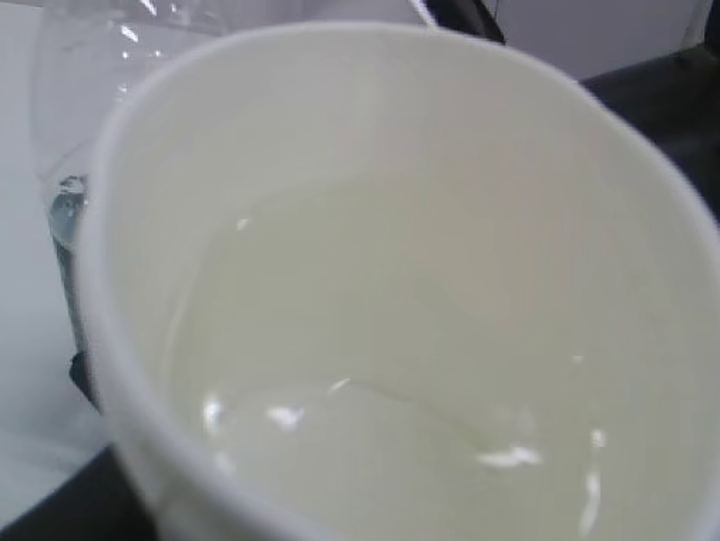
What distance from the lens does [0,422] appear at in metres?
0.223

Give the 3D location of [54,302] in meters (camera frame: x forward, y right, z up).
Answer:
(0.270, -0.119, -0.013)

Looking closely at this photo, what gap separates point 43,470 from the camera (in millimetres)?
210

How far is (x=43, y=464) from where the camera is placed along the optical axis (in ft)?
0.696

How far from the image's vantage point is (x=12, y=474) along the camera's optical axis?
208 millimetres

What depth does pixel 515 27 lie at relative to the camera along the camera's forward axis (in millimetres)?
1416

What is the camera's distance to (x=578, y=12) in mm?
1397

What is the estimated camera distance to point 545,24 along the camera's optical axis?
1412 millimetres

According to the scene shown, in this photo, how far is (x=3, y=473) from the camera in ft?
0.684

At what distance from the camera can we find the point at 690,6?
56.44 inches

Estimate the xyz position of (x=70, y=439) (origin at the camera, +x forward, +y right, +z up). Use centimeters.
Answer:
(22.0, -9.2, -5.4)
